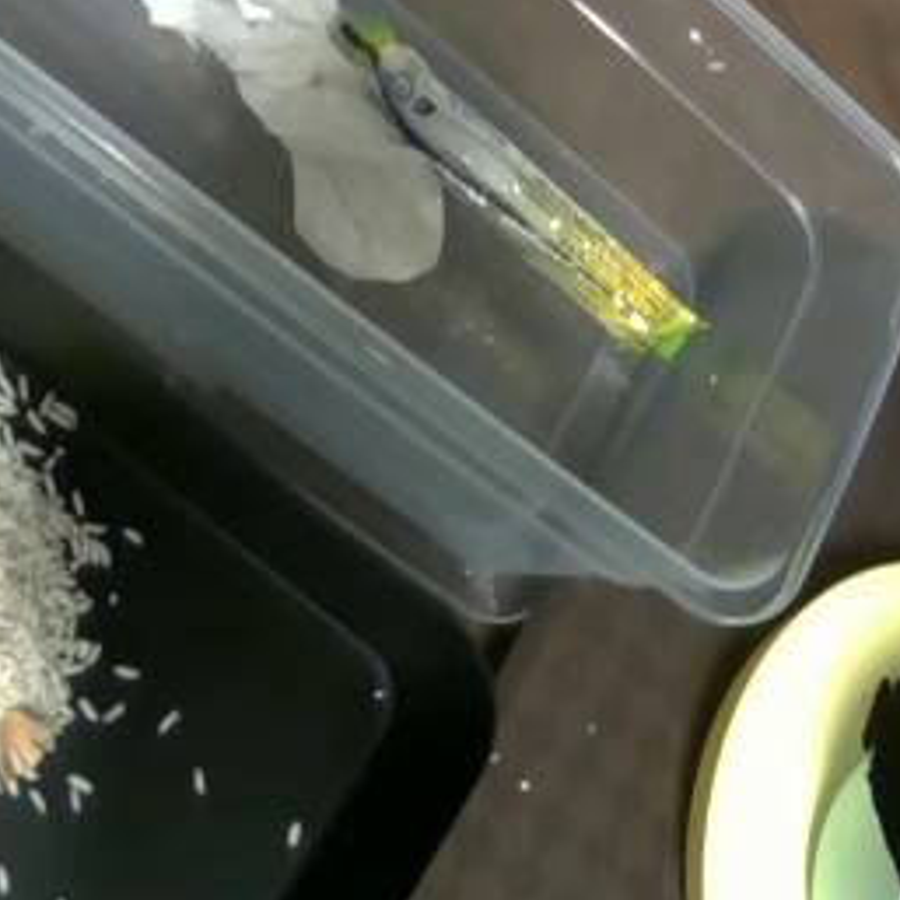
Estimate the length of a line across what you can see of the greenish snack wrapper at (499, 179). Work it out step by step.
Actual size ~ 12.9 cm
Endpoints: (344, 34), (682, 350)
Size in the image = sqrt((682 - 344)**2 + (350 - 34)**2) = 463 px
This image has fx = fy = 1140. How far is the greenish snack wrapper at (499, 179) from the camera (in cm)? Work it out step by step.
Depth = focal length * actual size / size in the image = 1140 * 12.9 / 463 = 31.8 cm
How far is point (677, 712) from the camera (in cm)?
34.2
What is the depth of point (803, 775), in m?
0.344
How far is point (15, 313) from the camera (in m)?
0.282
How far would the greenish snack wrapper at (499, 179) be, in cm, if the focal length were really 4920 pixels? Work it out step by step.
Depth = focal length * actual size / size in the image = 4920 * 12.9 / 463 = 137.1 cm
